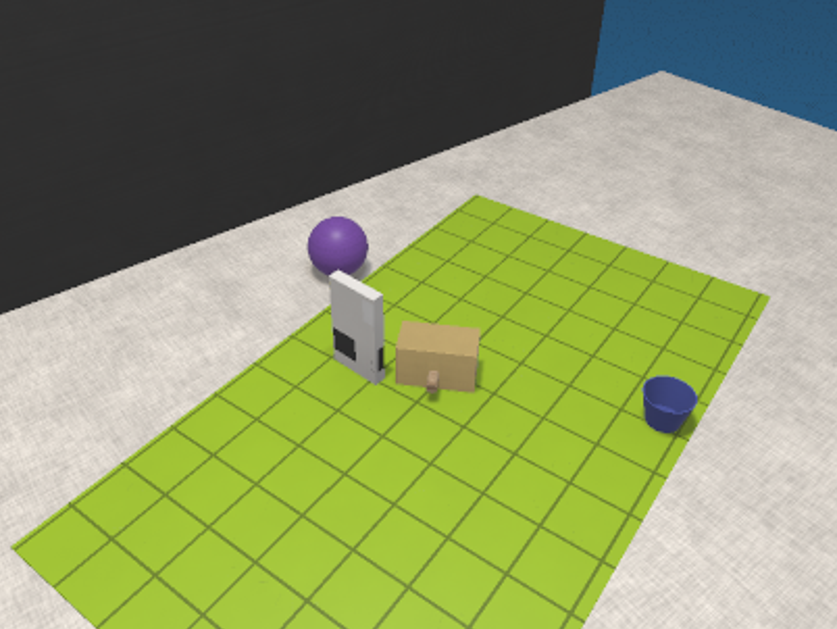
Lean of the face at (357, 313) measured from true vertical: 0 degrees
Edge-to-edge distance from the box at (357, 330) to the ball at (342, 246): 10 cm
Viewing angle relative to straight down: 51 degrees
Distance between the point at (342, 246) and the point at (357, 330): 14 cm
